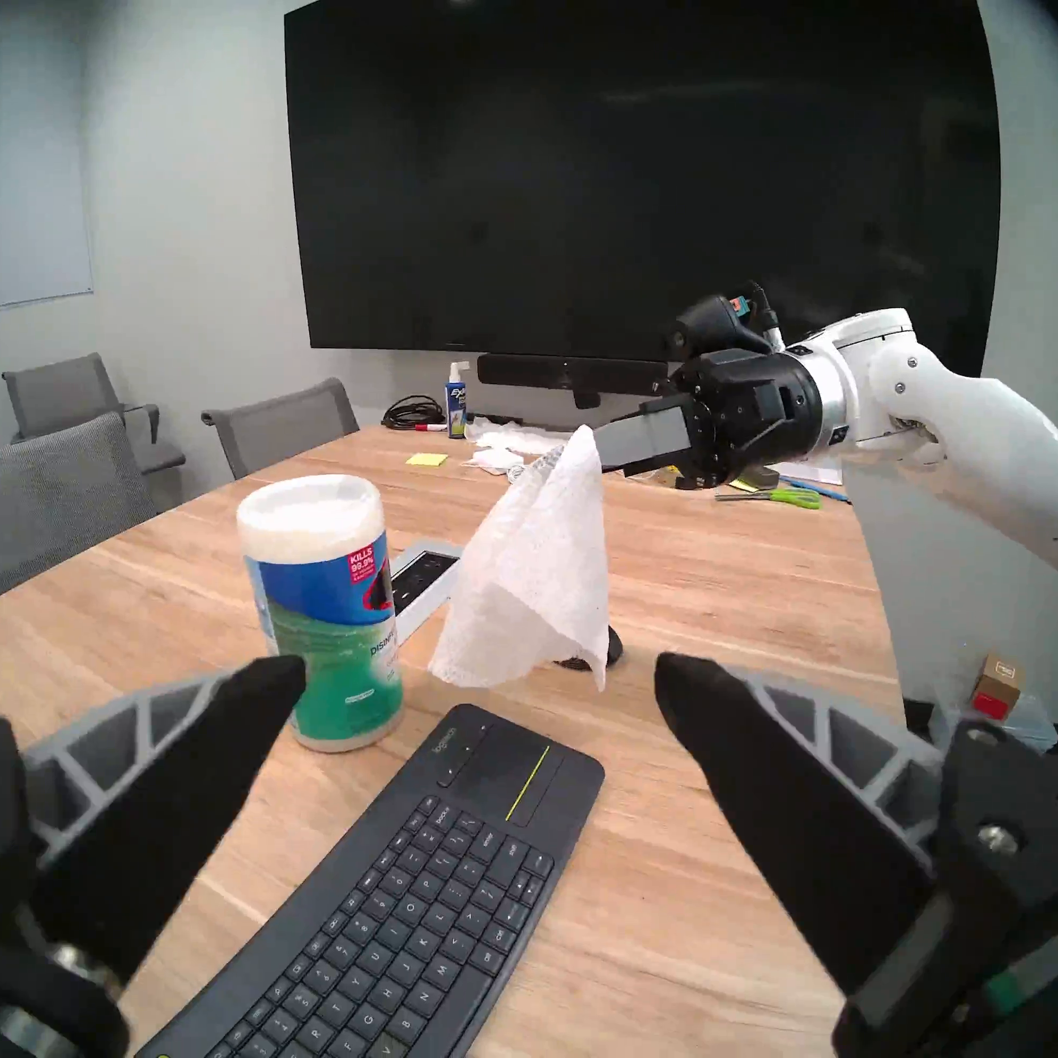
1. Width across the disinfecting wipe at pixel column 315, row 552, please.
Looks like 3.9 in.
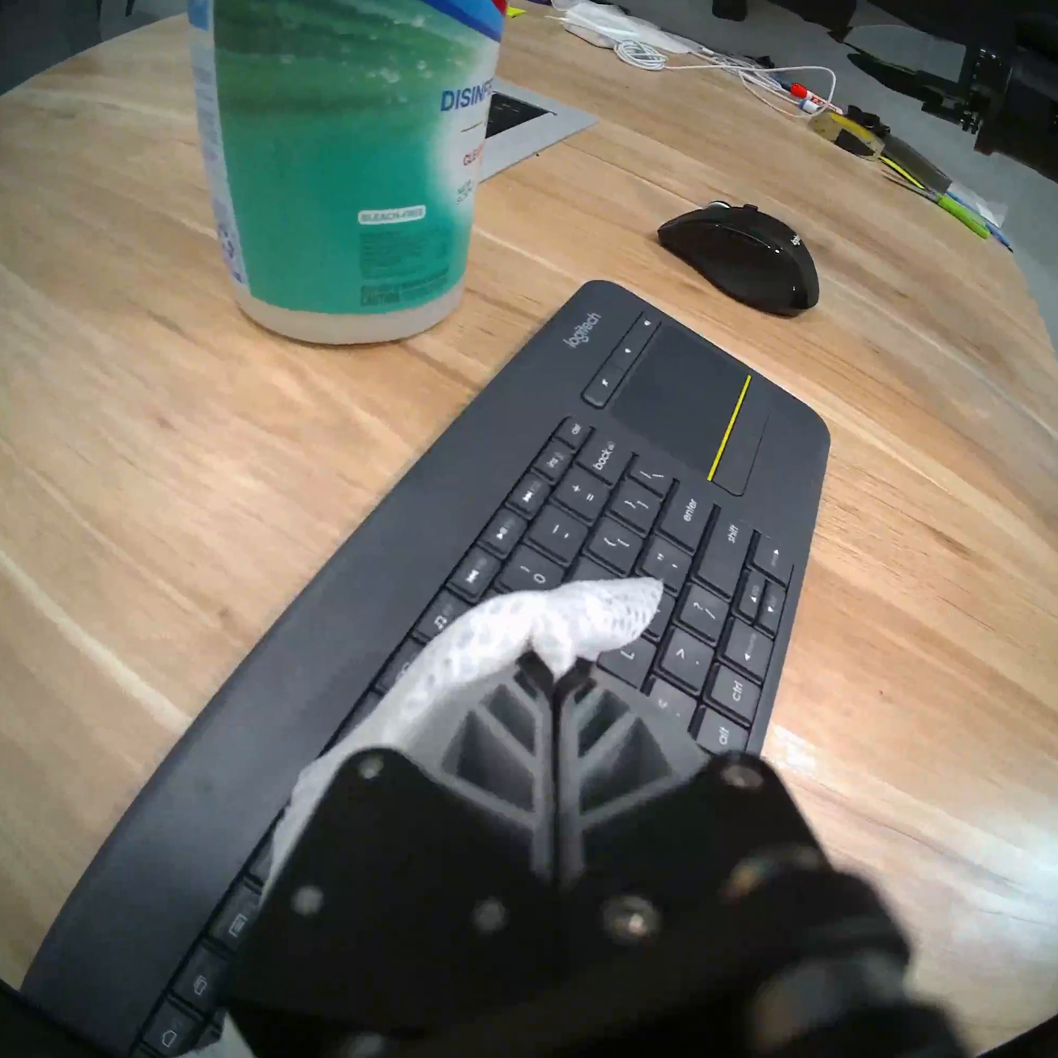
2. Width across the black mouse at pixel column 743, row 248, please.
Looks like 2.1 in.
